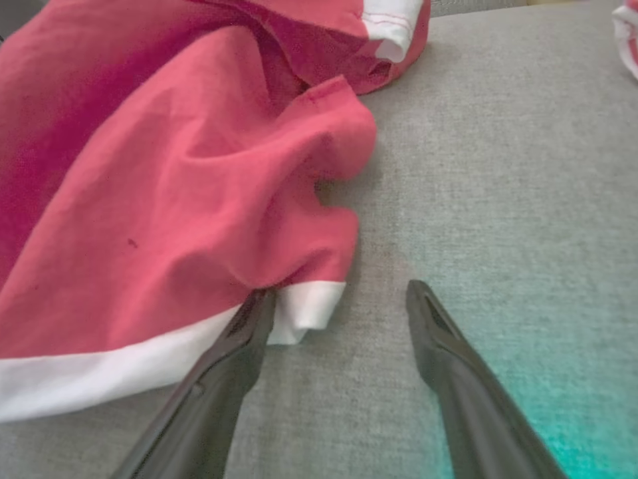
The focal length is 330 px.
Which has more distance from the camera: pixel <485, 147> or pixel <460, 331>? pixel <485, 147>
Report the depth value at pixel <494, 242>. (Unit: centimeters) 10.3 cm
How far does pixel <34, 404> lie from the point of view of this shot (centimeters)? 8.8 cm
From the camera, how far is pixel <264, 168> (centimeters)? 9.2 cm
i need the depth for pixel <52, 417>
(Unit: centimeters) 10.6 cm
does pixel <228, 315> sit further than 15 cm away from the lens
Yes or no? no
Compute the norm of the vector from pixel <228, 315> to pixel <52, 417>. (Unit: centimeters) 7.3 cm
